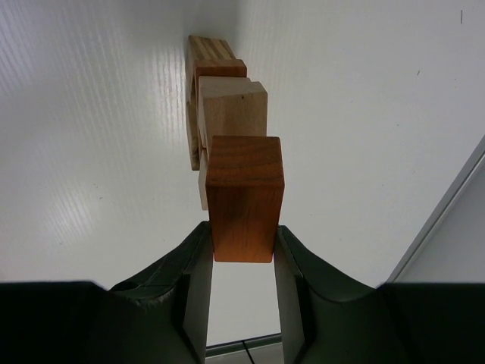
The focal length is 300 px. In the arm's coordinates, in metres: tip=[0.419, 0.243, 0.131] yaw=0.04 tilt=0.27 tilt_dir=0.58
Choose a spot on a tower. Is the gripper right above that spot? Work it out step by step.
Tower: at (228, 106)
Where the gripper would land: (242, 229)
Gap right in the picture ≈ 0.000 m
Gap up in the picture ≈ 0.053 m
Picture right, in the arm's axes = (cos(yaw), sin(yaw)) = (cos(0.04), sin(0.04)) = (0.999, 0.040)
Picture up, in the arm's axes = (-sin(yaw), cos(yaw)) = (-0.040, 0.999)
Move = gap right * picture right + gap up * picture up = 0.000 * (0.999, 0.040) + 0.053 * (-0.040, 0.999) = (-0.002, 0.053) m
Target = tip + move = (0.419, 0.243) + (-0.002, 0.053) = (0.417, 0.296) m
Distance to move = sqrt((-0.002)^2 + 0.053^2) = 0.053 m
Lined up (within 0.02 m)? 0.053 >= 0.02, so no
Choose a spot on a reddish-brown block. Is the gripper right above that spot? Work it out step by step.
Reddish-brown block: at (244, 193)
Where the gripper would land: (242, 229)
Gap right in the picture ≈ -0.003 m
Gap up in the picture ≈ 0.037 m
Picture right, in the arm's axes = (cos(yaw), sin(yaw)) = (cos(0.04), sin(0.04)) = (0.999, 0.040)
Picture up, in the arm's axes = (-sin(yaw), cos(yaw)) = (-0.040, 0.999)
Move = gap right * picture right + gap up * picture up = -0.003 * (0.999, 0.040) + 0.037 * (-0.040, 0.999) = (-0.004, 0.037) m
Target = tip + move = (0.419, 0.243) + (-0.004, 0.037) = (0.415, 0.280) m
Distance to move = sqrt((-0.004)^2 + 0.037^2) = 0.037 m
Lined up (within 0.02 m)? 0.037 >= 0.02, so no
